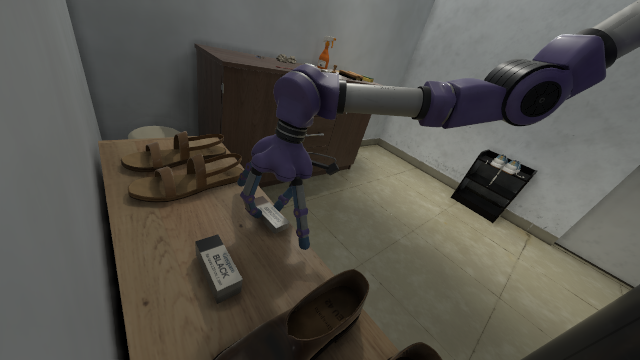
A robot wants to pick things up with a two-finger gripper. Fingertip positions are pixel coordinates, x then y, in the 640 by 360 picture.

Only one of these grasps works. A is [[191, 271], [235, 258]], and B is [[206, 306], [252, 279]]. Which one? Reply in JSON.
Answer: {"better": "A", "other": "off_balance"}

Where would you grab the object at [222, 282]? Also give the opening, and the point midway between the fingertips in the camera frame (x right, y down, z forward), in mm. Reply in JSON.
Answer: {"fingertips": [[193, 283], [238, 260]], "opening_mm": 80, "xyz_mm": [-179, 159, 402]}

